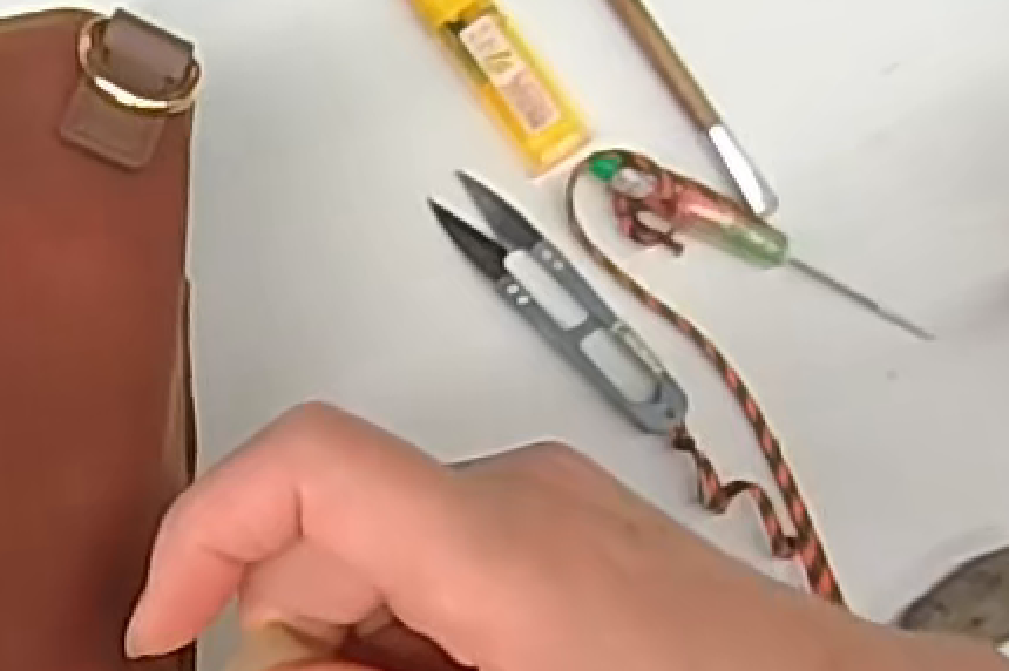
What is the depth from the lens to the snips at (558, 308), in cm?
44.9
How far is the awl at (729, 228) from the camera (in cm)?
44.1
